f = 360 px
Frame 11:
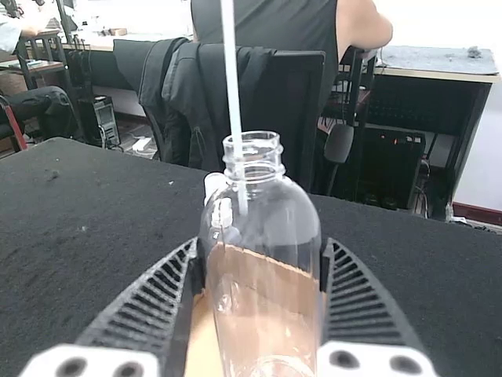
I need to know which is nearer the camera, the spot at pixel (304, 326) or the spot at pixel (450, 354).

the spot at pixel (304, 326)

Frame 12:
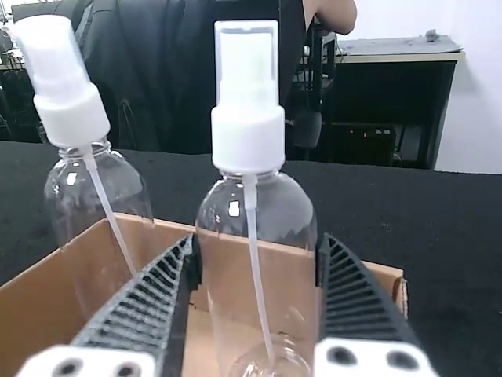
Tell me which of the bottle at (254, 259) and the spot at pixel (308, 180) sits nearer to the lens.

the bottle at (254, 259)

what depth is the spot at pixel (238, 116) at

~0.108 meters

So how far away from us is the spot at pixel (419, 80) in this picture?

~1.492 meters

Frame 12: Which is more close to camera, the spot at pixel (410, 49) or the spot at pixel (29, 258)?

the spot at pixel (29, 258)

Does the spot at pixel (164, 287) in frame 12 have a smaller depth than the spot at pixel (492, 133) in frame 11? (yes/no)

yes

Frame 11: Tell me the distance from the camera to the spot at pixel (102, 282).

~0.367 meters

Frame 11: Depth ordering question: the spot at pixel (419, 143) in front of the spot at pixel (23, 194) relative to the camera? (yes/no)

no

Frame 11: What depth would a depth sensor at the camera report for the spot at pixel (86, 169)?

~0.569 meters

